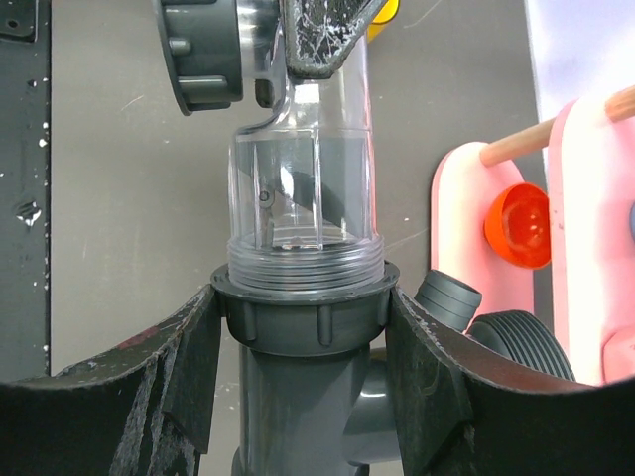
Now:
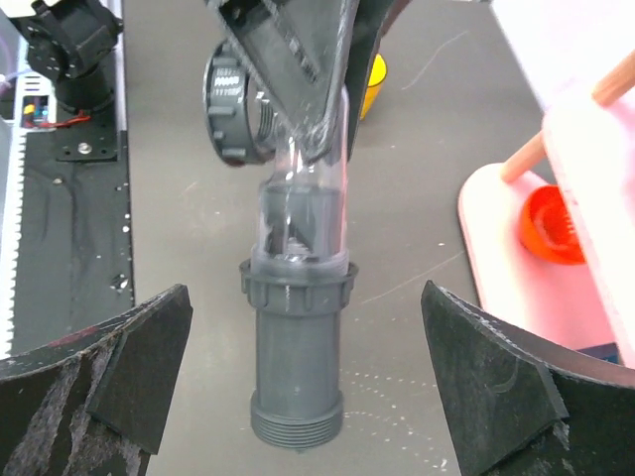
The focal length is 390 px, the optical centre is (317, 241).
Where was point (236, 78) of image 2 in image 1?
moved
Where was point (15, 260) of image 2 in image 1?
out of view
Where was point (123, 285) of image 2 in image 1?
[35, 216]
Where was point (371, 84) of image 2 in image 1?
[378, 21]
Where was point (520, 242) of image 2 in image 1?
[483, 233]
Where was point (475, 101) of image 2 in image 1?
[475, 62]
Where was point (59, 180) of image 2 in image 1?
out of view
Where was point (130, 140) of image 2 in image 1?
[54, 15]
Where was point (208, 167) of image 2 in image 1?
[161, 78]
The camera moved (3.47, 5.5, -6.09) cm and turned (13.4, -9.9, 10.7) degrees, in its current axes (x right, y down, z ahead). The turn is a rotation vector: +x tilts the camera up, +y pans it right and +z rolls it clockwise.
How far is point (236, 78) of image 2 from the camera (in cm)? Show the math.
Same point in image 1: it moved, so can't triangulate
Estimated depth: about 18.8 cm
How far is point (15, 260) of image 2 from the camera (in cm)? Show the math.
Same point in image 1: out of view, so can't triangulate
Estimated depth: about 41.8 cm
